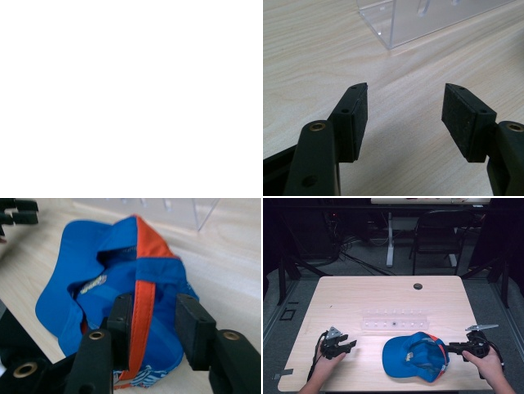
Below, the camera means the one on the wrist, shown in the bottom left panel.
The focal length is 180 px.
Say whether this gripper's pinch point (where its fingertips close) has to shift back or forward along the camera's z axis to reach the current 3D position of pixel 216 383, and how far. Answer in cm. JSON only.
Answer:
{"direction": "back", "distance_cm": 4.3}

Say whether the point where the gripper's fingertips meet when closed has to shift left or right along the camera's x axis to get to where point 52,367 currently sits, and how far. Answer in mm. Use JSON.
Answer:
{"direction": "left", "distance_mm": 42}

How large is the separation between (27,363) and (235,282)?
185 millimetres

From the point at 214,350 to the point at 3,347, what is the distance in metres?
0.41

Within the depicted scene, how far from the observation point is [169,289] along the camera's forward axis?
13.8cm

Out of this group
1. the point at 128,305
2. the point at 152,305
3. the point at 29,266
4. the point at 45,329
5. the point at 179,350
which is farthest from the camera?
the point at 29,266

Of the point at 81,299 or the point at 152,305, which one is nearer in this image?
the point at 152,305

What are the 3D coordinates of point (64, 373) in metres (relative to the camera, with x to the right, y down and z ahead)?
(-0.025, 0.029, 0.067)

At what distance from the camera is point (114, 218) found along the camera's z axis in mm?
298

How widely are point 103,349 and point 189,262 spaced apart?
0.17 meters

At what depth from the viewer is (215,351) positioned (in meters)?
0.07

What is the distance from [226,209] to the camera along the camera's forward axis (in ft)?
0.69

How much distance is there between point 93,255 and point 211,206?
16.7cm

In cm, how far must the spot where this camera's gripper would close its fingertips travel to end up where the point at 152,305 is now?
2.0

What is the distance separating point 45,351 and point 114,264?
159 mm

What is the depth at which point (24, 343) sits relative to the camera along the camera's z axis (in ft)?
1.23

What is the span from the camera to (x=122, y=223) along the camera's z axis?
200 millimetres

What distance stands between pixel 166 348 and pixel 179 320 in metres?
0.07

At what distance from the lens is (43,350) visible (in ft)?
0.86

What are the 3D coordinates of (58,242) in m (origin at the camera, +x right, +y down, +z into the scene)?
(-0.138, -0.103, 0.345)

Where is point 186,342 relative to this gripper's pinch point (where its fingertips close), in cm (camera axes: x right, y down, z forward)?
(1.3, 1.4, -2.8)

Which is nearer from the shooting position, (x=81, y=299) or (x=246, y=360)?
(x=246, y=360)

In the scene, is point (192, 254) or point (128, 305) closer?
point (128, 305)

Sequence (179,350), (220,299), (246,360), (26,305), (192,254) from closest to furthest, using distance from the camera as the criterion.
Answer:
(246,360) < (179,350) < (220,299) < (192,254) < (26,305)

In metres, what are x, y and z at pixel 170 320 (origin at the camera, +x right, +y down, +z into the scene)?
(0.037, 0.022, 0.162)

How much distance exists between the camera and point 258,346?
0.15 m

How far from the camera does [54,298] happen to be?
28.3 centimetres
